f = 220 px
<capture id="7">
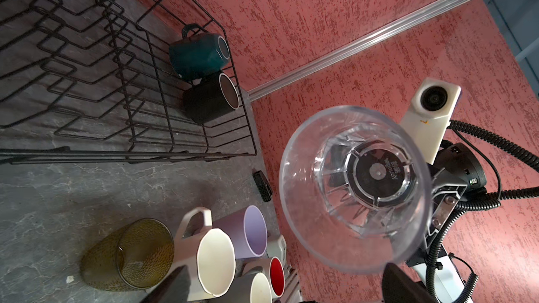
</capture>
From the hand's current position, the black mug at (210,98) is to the left.
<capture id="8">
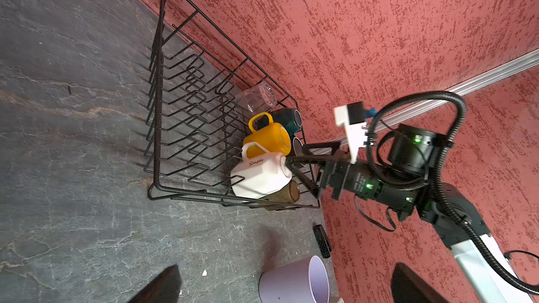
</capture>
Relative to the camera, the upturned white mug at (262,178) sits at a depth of 16.4 inches.
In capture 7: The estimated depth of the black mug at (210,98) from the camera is 18.2 inches.
